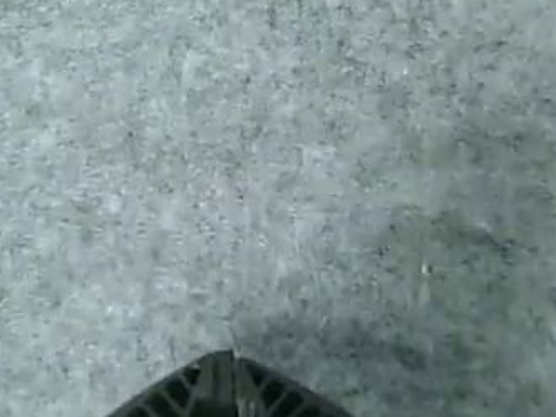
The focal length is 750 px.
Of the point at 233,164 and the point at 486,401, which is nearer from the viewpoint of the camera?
the point at 486,401

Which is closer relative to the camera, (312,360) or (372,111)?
(312,360)

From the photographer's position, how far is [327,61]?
18.8 centimetres

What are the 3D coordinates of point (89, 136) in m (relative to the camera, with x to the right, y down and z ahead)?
(-0.045, -0.017, 0.182)

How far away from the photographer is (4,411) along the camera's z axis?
158mm

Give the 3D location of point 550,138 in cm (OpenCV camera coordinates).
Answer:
(6.4, -1.6, 17.8)

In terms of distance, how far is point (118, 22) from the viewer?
0.636 feet

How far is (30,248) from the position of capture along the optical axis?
0.172 m

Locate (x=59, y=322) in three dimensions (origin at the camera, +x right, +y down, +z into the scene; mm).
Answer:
(-48, 25, 165)

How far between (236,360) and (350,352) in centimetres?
4.0

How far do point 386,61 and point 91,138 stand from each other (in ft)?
0.242

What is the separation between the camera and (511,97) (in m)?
0.182

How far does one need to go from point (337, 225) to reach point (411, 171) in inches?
0.86

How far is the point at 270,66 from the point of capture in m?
0.187

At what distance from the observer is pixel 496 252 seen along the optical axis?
0.168m

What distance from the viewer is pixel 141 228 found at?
6.80 inches

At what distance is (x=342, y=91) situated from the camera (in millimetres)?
184

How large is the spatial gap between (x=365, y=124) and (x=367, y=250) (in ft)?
0.103

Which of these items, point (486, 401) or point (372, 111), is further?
point (372, 111)

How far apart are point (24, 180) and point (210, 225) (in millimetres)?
45

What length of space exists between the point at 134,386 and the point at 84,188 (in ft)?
0.158
